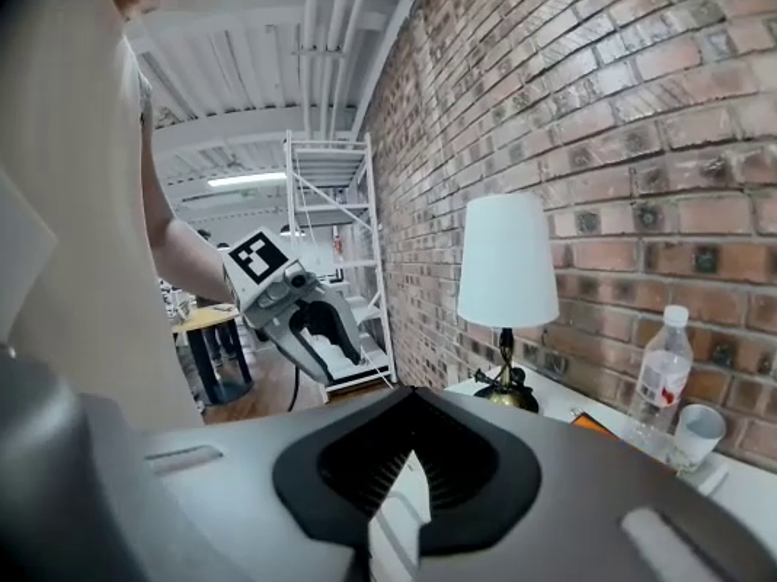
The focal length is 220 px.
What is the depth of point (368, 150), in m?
1.67
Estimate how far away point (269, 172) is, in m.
2.96
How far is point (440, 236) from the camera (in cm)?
92.4
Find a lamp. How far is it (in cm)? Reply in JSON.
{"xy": [509, 281], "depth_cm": 30.4}
